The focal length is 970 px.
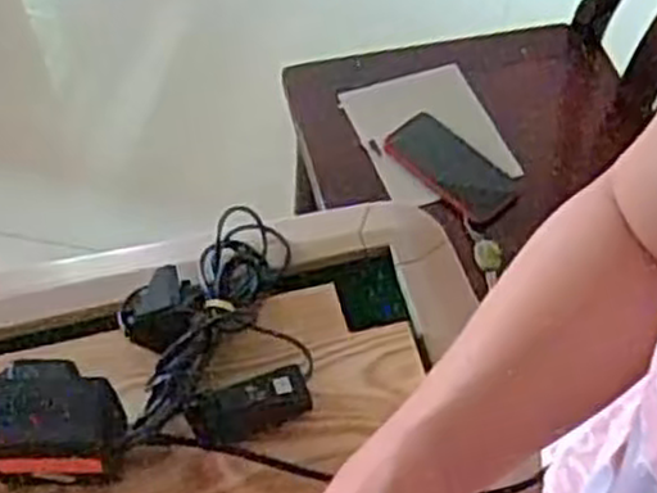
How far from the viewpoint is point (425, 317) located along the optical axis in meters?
0.688

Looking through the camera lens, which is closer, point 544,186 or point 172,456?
point 172,456

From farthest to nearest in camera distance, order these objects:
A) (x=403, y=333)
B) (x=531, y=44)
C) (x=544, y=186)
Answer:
1. (x=531, y=44)
2. (x=544, y=186)
3. (x=403, y=333)

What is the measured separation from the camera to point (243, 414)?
619 mm

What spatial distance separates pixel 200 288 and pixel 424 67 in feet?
2.185

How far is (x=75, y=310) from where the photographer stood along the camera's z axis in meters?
0.691

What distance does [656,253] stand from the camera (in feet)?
1.447

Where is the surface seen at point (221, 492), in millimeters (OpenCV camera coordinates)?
(-67, 154, 609)

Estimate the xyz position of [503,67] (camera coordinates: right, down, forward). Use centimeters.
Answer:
(22.4, -23.0, 124.4)

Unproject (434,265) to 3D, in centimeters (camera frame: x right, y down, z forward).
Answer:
(7.7, 1.3, 71.0)

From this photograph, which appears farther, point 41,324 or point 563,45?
point 563,45

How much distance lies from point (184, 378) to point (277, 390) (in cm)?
6.1

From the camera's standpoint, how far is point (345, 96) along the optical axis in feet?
3.949

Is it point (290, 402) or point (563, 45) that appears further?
point (563, 45)

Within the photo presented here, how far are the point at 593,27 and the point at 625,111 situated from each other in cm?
16.6

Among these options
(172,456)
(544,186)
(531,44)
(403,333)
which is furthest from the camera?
(531,44)

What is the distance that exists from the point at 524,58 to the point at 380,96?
0.197 m

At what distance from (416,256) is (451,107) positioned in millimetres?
544

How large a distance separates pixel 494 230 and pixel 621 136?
211 millimetres

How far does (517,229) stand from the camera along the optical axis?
3.725 feet

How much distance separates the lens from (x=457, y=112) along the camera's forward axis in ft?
3.983

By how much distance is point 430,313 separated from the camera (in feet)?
2.268

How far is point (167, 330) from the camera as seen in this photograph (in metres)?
0.628
